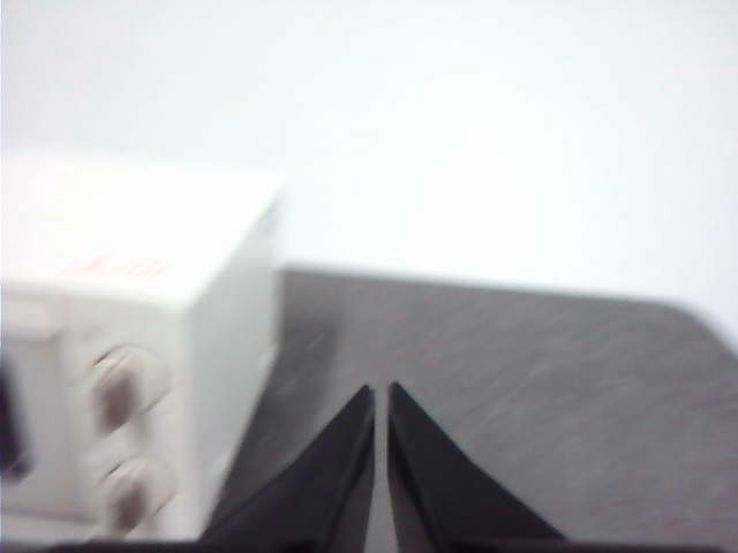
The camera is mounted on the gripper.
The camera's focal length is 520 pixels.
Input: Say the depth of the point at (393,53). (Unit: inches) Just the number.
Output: 24.9
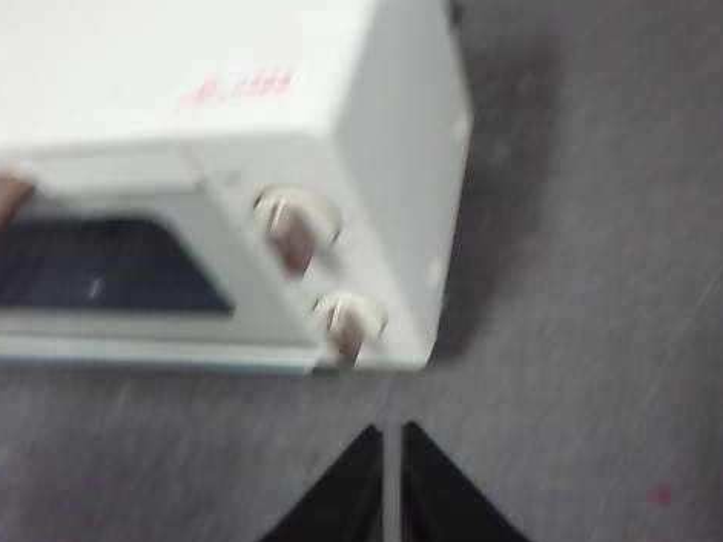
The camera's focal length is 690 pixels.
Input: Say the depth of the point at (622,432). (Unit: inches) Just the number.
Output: 13.8
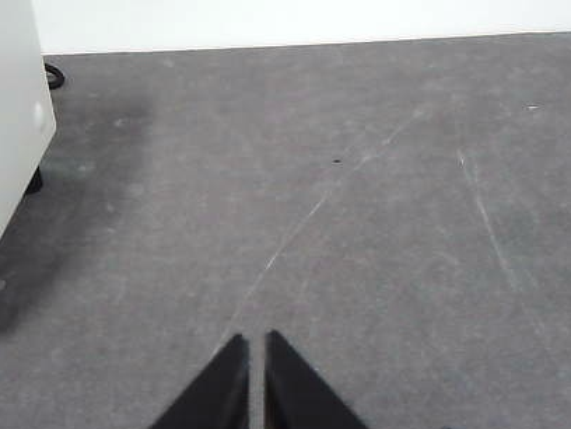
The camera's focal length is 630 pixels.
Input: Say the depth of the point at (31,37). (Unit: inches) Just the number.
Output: 15.2
